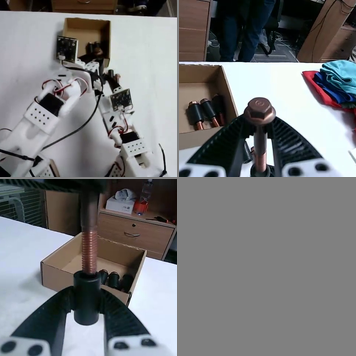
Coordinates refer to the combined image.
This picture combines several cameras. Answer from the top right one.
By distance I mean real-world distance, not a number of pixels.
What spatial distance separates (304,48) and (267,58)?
0.535m

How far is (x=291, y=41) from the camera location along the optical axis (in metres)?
2.601

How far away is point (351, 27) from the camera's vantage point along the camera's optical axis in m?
1.880

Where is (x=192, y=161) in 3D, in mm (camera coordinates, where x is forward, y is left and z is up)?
(80, 36, -35)

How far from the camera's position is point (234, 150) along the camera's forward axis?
88 millimetres

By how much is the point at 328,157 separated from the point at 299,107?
0.438 feet

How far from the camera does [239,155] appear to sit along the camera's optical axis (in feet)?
0.310

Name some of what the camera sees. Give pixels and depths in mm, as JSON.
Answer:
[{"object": "copper bolt", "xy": [260, 108], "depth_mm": 117}]

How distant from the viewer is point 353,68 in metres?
0.559

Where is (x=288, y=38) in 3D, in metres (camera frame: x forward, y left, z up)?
(2.644, -0.325, 0.792)

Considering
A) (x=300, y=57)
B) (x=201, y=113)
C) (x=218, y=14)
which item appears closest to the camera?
(x=201, y=113)

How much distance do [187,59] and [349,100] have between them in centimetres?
114.7

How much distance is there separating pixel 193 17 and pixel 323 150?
1045 mm

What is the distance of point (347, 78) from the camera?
0.466 meters

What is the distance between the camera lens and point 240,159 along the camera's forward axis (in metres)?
0.094

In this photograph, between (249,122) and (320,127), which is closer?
(249,122)

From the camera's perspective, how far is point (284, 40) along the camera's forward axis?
100.82 inches

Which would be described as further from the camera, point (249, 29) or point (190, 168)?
point (249, 29)
